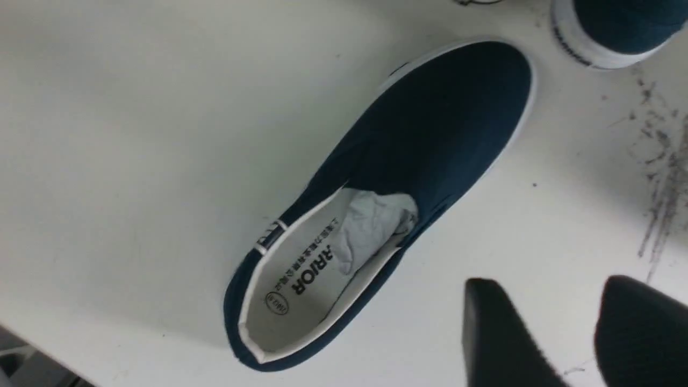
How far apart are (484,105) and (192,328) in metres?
0.24

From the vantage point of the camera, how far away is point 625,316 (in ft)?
0.33

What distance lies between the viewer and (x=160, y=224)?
32.8 cm

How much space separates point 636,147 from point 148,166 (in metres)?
0.35

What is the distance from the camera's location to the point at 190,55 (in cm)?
33.6

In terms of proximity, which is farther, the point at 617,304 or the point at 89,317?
the point at 89,317

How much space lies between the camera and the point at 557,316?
353 millimetres

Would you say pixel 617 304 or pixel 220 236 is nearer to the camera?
pixel 617 304

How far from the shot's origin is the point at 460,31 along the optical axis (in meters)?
0.34

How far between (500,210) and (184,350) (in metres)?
0.24

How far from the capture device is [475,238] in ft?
1.15

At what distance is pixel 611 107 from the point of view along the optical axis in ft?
1.21

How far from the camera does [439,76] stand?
0.30 metres

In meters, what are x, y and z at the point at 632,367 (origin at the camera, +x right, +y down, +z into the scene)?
(0.057, 0.034, 0.097)

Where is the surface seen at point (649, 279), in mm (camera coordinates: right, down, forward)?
(225, 60, 362)

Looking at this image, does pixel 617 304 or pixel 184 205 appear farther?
pixel 184 205

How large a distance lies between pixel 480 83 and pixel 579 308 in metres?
0.18
